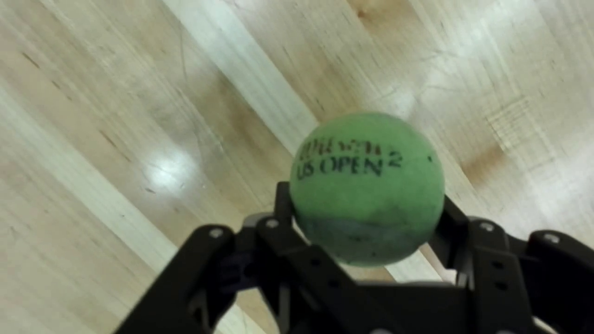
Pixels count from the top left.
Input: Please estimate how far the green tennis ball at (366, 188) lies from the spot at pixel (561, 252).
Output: ~6.3 cm.
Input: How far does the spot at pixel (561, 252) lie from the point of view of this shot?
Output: ~10.7 cm.
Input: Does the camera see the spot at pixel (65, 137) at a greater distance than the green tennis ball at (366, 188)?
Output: Yes.
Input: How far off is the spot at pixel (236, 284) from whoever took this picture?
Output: ~11.4 cm.
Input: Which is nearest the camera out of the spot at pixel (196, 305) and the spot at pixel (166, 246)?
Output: The spot at pixel (196, 305).
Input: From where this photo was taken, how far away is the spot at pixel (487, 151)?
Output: ~21.5 cm.
